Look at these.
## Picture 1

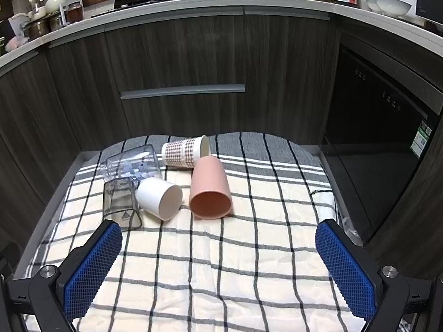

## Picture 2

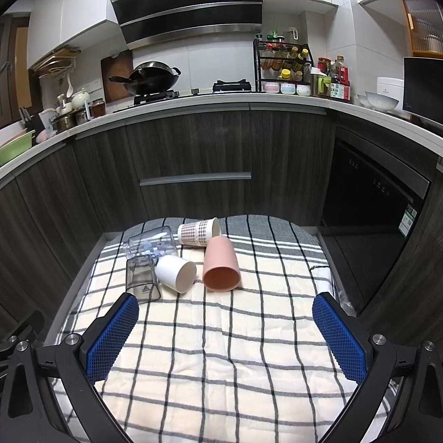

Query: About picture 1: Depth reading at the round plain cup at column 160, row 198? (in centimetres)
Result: roughly 38.1 centimetres
